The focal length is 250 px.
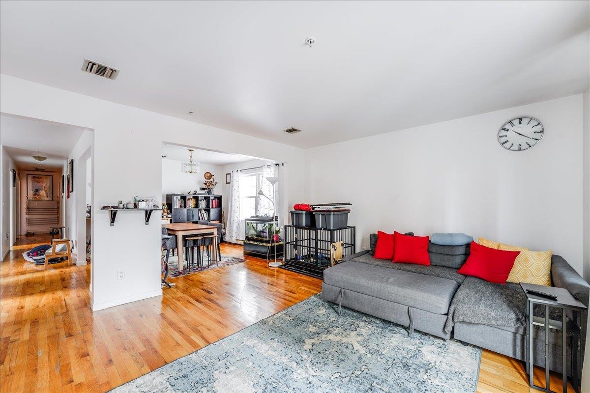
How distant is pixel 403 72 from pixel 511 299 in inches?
85.0

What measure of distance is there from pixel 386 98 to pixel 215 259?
4.18 metres

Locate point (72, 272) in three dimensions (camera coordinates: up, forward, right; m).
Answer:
(-1.32, 4.31, -3.84)

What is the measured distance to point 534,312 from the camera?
2.01 metres

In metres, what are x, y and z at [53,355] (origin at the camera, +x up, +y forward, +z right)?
(-1.29, 2.02, -1.94)

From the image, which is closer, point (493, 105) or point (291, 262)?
point (493, 105)

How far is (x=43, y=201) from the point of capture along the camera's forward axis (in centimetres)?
881

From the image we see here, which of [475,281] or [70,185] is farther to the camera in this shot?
[70,185]

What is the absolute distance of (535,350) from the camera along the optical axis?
1859 millimetres

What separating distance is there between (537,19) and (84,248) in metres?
6.98

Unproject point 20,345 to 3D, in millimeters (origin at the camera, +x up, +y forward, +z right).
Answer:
(-1272, 2143, -2345)

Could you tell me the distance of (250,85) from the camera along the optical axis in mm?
2486

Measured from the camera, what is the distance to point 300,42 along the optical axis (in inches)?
70.9

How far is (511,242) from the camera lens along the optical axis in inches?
121

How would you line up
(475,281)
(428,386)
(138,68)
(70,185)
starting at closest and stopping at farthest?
1. (428,386)
2. (138,68)
3. (475,281)
4. (70,185)

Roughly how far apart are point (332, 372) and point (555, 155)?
10.9ft

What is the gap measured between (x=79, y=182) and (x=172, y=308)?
148 inches

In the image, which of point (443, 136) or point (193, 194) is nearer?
point (443, 136)

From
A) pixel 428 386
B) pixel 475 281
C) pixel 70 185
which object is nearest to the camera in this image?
pixel 428 386

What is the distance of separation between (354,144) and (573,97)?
8.87 feet

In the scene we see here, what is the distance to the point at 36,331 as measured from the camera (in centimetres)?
237

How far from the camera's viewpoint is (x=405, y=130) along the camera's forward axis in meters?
3.96

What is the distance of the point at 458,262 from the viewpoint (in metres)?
3.09
